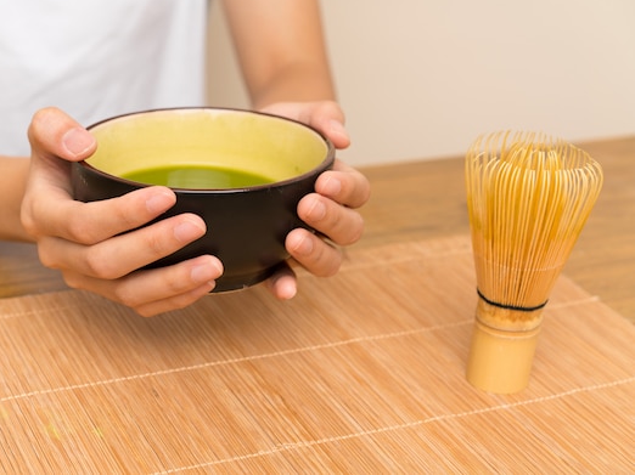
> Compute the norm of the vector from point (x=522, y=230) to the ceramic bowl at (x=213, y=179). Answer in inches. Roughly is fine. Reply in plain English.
As the crow flies, point (x=522, y=230) to the ceramic bowl at (x=213, y=179) is 6in.
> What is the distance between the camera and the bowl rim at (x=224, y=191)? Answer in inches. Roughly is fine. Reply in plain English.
The bowl rim at (x=224, y=191) has a depth from the camera of 23in.
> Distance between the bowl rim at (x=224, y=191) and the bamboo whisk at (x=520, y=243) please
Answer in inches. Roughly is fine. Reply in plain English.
Straight-line distance, the bowl rim at (x=224, y=191) to the bamboo whisk at (x=520, y=243): 5in.
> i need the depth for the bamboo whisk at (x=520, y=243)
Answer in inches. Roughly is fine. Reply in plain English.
Relative to the camera, the bamboo whisk at (x=520, y=243) sits at a depth of 24in.
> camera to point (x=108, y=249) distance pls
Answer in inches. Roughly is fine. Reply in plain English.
The image puts point (x=108, y=249) at a depth of 24in.
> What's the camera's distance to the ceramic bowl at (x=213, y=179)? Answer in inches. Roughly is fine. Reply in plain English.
Relative to the camera, the ceramic bowl at (x=213, y=179) sits at a depth of 26in.
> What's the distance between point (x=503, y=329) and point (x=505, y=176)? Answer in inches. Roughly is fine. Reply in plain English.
The actual distance between point (x=503, y=329) and point (x=505, y=176) is close to 3in.
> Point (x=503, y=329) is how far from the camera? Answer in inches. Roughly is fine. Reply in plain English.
Point (x=503, y=329) has a depth from the camera of 25in.
